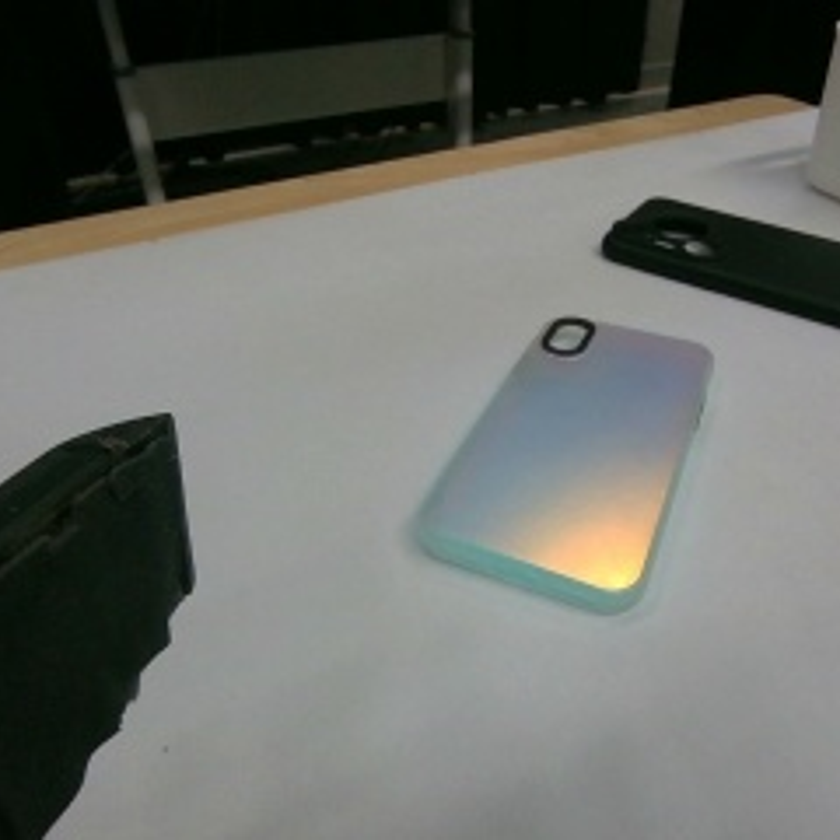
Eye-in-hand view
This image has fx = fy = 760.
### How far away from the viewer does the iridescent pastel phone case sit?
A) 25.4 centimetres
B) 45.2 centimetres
A) 25.4 centimetres

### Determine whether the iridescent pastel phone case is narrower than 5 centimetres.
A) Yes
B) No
B) No

